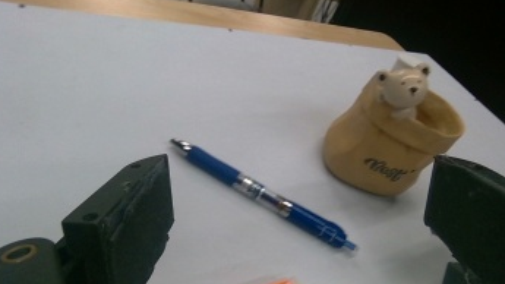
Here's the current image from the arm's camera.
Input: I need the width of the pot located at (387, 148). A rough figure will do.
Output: Probably around 7cm.
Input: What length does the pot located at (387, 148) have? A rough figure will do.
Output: Approximately 11cm.
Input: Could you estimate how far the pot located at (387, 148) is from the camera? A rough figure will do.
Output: Somewhere near 23cm.
